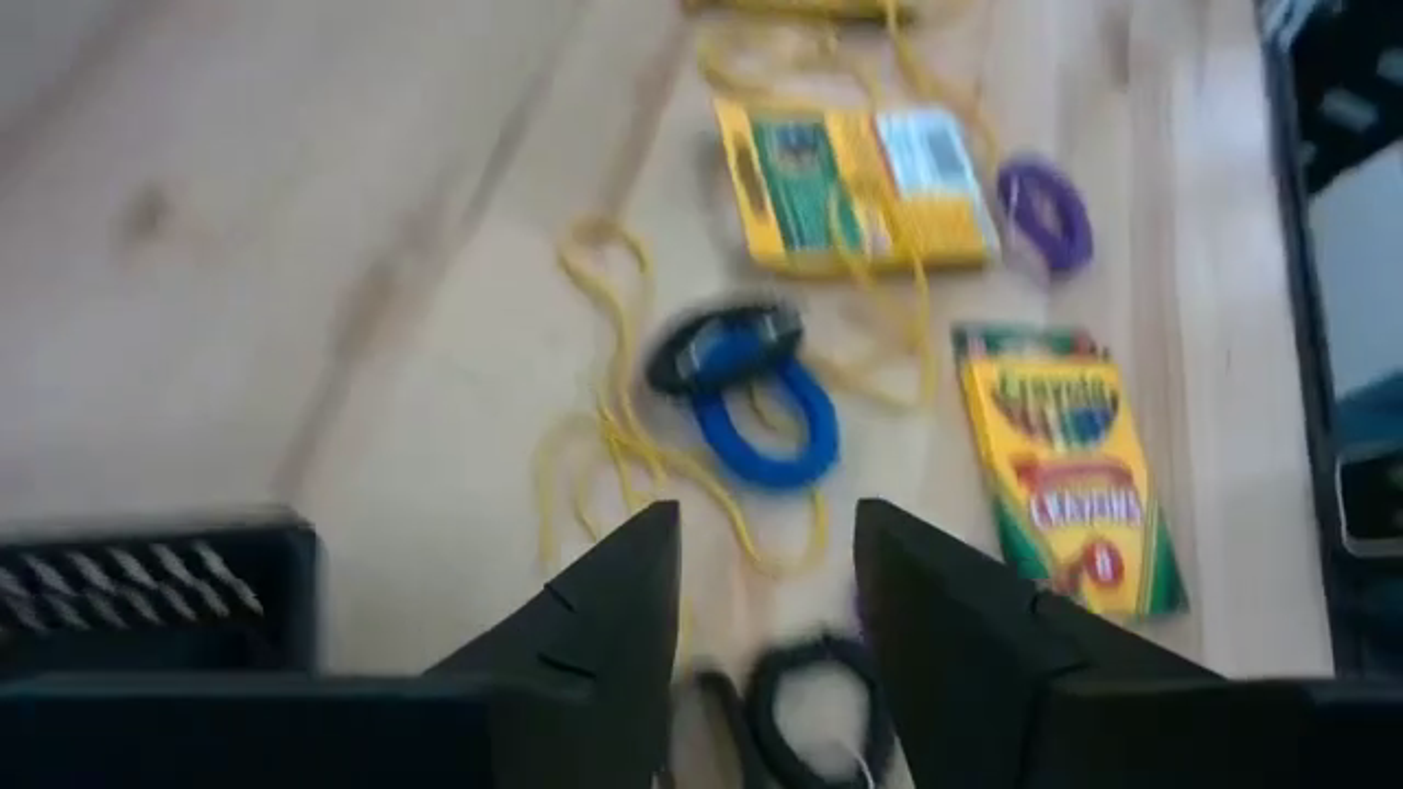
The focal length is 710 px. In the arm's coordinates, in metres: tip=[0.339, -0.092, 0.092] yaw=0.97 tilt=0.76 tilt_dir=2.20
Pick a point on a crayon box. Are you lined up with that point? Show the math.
Crayon box: at (1079, 511)
Where the gripper would land if lowered vertically: (631, 590)
Gap right in the picture ~ 0.157 m
Gap up in the picture ~ 0.030 m
Picture right, in the arm's axes = (cos(yaw), sin(yaw)) = (cos(0.97), sin(0.97)) = (0.565, 0.825)
Picture up, in the arm's axes = (-sin(yaw), cos(yaw)) = (-0.825, 0.565)
Move = gap right * picture right + gap up * picture up = 0.157 * (0.565, 0.825) + 0.030 * (-0.825, 0.565) = (0.064, 0.146) m
Target = tip + move = (0.339, -0.092) + (0.064, 0.146) = (0.403, 0.054) m
Length of the move = sqrt(0.064**2 + 0.146**2) = 0.159 m
Lined up (within 0.02 m)? 0.159 >= 0.02, so no
